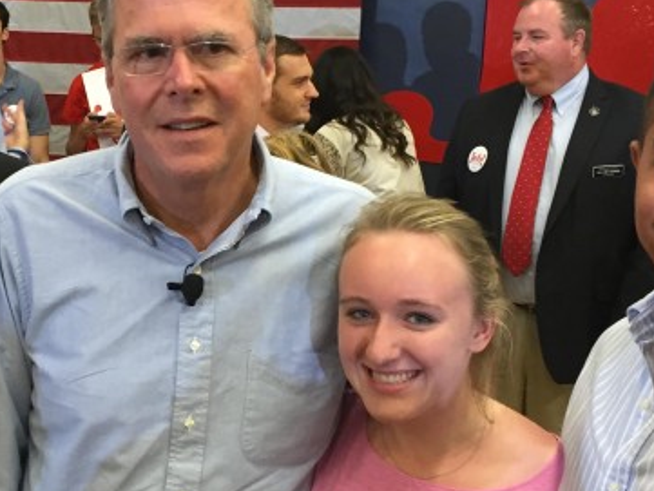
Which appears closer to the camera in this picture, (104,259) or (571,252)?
(104,259)

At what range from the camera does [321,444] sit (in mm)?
1886

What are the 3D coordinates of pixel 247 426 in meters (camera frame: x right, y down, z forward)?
(-0.12, 0.28, 1.77)

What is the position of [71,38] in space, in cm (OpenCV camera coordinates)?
(-139, -113, 610)

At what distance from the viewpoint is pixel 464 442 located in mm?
1843

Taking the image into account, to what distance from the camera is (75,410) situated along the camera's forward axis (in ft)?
5.72

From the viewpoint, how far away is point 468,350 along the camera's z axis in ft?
5.96

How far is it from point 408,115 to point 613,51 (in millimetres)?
1068

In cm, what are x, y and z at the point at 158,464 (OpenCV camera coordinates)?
(-26, 34, 175)

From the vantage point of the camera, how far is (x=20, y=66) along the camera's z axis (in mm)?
6123

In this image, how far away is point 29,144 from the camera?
561cm

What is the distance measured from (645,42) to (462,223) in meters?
4.57

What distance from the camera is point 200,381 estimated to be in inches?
68.3

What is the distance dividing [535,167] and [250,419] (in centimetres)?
318

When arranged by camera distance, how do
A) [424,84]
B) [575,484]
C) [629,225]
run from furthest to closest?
[424,84], [629,225], [575,484]

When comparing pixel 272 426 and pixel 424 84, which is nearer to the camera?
pixel 272 426

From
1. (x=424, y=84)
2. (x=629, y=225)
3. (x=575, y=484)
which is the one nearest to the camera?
(x=575, y=484)

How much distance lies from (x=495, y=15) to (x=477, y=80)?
0.35 meters

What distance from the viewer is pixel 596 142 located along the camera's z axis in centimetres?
464

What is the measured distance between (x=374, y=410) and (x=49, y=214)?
590 mm

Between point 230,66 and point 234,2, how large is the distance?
0.10 meters

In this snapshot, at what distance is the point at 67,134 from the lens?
6265 millimetres

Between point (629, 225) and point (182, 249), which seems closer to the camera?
point (182, 249)
